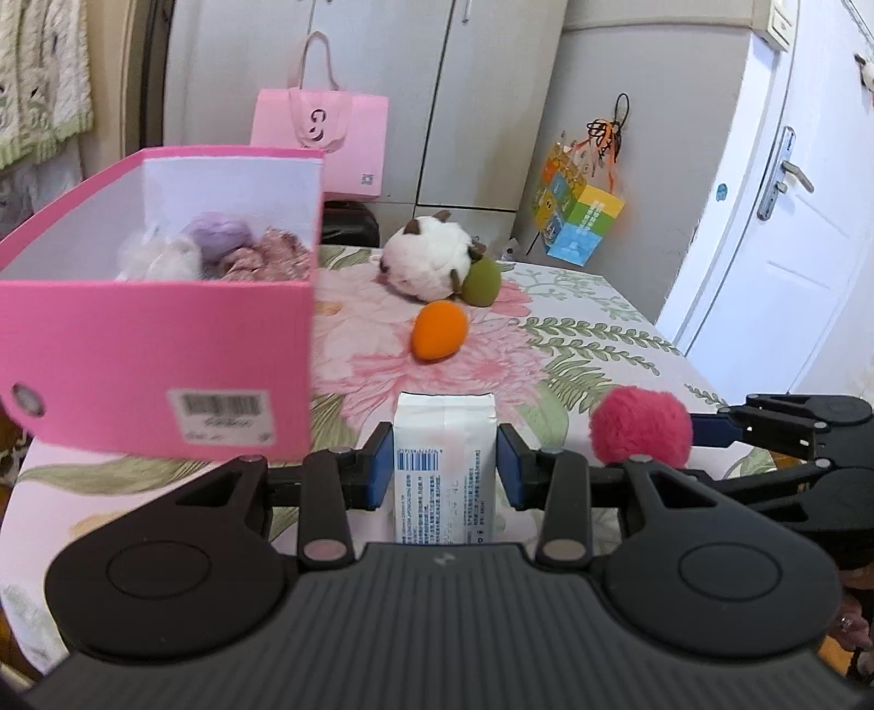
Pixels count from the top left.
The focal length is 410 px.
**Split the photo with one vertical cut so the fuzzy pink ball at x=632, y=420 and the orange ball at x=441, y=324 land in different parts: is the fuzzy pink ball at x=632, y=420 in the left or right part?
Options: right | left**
right

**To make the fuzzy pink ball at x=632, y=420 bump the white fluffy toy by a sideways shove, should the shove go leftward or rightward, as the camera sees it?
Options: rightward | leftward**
leftward

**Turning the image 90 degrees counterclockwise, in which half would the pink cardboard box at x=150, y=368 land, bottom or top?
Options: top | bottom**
bottom

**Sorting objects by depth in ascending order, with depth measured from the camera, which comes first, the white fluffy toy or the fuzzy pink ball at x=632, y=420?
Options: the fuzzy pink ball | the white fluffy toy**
the fuzzy pink ball

